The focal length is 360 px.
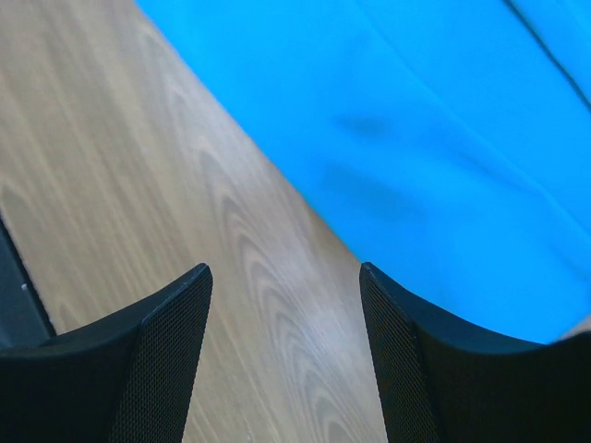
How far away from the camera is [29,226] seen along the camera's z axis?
0.293m

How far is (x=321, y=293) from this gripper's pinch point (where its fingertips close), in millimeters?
106

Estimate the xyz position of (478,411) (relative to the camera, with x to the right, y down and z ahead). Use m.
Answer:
(0.029, 0.030, 0.057)

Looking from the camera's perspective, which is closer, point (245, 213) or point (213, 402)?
point (245, 213)

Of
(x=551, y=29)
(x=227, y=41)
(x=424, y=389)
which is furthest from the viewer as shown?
(x=227, y=41)

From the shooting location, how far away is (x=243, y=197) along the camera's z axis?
25.3cm

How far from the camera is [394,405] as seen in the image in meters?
0.099

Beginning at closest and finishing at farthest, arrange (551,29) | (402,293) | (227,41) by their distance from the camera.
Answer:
1. (402,293)
2. (551,29)
3. (227,41)

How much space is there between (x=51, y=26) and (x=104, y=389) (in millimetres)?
306

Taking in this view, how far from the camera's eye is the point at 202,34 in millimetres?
241

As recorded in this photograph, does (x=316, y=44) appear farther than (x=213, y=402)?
No

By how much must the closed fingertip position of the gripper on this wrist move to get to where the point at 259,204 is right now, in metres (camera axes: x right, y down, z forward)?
(-0.020, -0.033, 0.102)

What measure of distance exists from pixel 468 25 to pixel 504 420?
0.737ft

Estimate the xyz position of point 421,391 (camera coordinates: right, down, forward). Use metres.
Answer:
(0.026, 0.036, 0.076)

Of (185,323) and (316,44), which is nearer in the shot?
(185,323)

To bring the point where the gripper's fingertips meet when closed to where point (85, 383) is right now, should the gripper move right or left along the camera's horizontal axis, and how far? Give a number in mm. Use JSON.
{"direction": "left", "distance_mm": 31}

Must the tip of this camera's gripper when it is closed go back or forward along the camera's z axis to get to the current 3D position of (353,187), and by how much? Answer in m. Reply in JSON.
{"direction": "forward", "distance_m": 0.084}

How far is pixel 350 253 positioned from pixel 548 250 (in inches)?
4.65

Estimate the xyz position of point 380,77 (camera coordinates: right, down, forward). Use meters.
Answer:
(0.051, -0.090, 0.221)

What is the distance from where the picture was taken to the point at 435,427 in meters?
0.070

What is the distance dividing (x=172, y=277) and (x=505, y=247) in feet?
0.749

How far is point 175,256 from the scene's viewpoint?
269mm

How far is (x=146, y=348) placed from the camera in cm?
8.7

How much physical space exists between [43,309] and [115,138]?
0.526 ft

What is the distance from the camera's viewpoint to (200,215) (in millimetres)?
261

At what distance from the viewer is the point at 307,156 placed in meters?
0.235

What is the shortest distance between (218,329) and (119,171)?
0.457 feet
